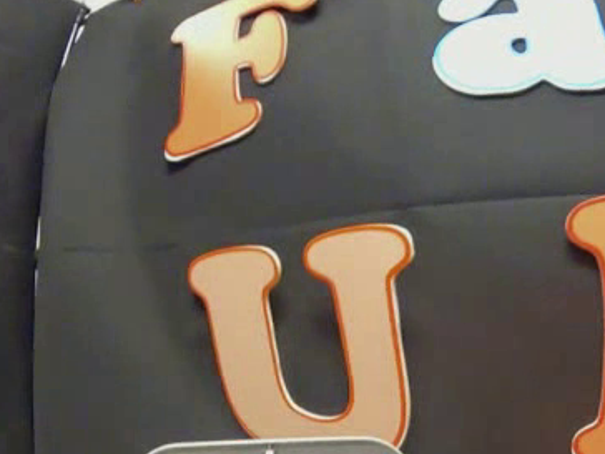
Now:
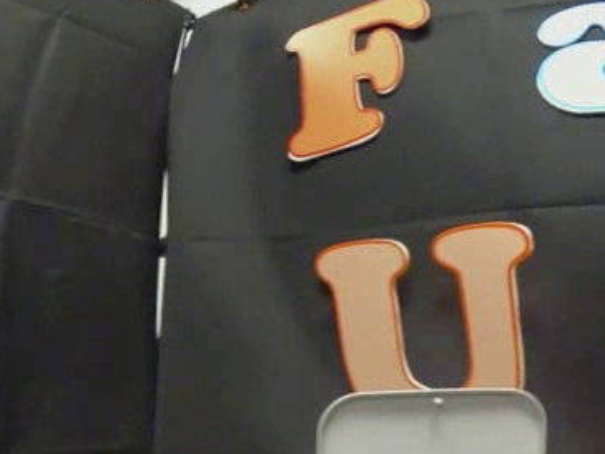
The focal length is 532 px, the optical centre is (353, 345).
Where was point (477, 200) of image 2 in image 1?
[363, 198]
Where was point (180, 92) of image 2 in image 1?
[62, 93]
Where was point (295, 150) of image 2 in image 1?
[170, 149]
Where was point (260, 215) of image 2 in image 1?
[135, 222]
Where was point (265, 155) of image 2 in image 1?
[143, 157]
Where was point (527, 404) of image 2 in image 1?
[384, 453]
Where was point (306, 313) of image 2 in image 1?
[180, 329]
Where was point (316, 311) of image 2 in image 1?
[190, 327]
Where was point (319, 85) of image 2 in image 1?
[200, 77]
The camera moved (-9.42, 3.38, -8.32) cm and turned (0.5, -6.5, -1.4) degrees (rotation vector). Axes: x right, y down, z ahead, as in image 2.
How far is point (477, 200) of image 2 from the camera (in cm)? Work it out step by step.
Match in image 1: (363, 198)
Lens distortion: too large to triangulate
Estimated depth ≈ 73.3 cm
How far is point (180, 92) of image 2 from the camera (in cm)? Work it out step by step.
Match in image 1: (62, 93)
Lens distortion: too large to triangulate
Estimated depth ≈ 100.9 cm
